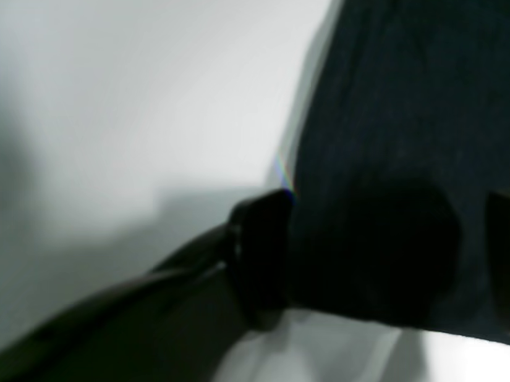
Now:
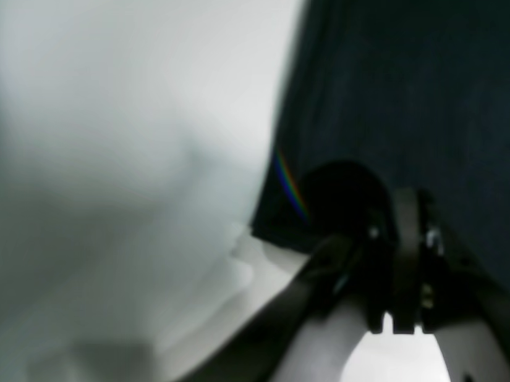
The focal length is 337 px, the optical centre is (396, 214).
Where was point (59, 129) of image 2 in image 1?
out of view
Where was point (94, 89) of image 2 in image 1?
out of view
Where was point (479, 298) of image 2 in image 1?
on the gripper
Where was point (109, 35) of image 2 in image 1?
out of view
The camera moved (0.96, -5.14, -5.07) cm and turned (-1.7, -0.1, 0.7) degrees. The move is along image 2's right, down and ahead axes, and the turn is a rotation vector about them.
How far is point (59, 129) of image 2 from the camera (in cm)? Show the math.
In image 1: out of view, so can't triangulate
Depth ≈ 15.3 cm
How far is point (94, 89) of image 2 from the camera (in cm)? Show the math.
In image 1: out of view, so can't triangulate
Depth ≈ 15.9 cm
